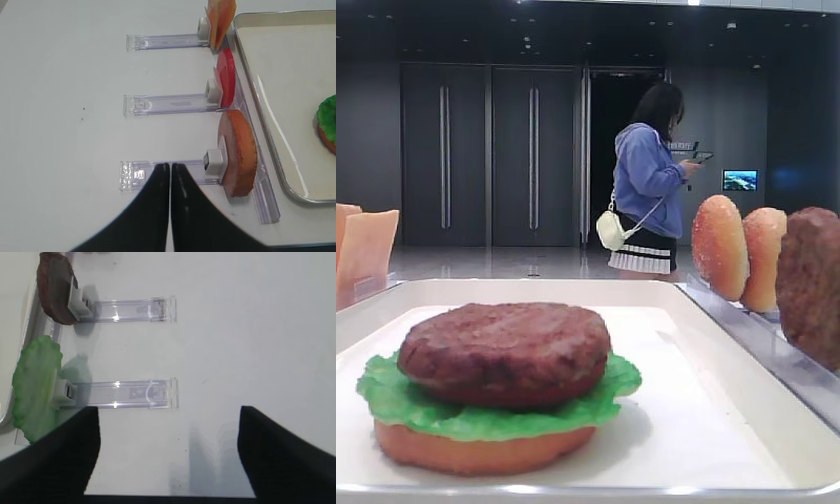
Tell me the gap between the fingertips and the rack at (131, 393). I need it in centimetres.
Answer:
21.2 centimeters.
For alignment with the lettuce at (35, 386), is a rightward move of the end effector required?
Answer:
Nope.
